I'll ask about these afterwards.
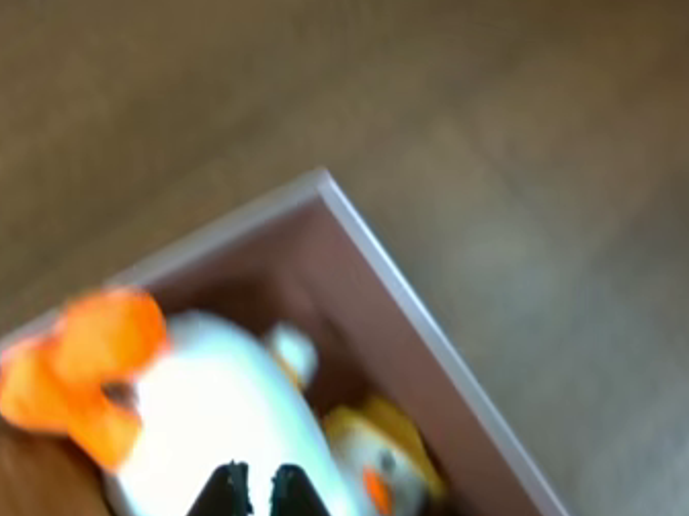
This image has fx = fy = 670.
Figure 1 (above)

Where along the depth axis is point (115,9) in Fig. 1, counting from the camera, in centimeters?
33.8 centimeters

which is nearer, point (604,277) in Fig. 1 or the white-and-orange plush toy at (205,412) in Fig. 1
the white-and-orange plush toy at (205,412) in Fig. 1

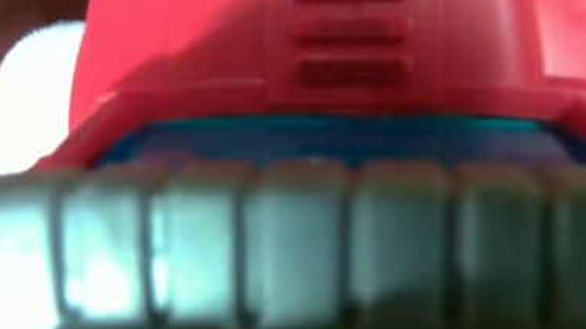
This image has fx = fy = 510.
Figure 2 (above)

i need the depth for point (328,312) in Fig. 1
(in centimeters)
27.8 centimeters

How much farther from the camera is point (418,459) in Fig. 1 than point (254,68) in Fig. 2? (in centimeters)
18.7 centimeters

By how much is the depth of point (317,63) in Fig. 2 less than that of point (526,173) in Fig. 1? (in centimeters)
29.4 centimeters

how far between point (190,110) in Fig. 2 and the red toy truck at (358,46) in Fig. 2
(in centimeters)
2.3 centimeters

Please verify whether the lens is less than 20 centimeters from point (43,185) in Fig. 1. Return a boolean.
false

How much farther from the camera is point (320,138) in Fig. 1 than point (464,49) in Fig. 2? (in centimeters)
27.6 centimeters

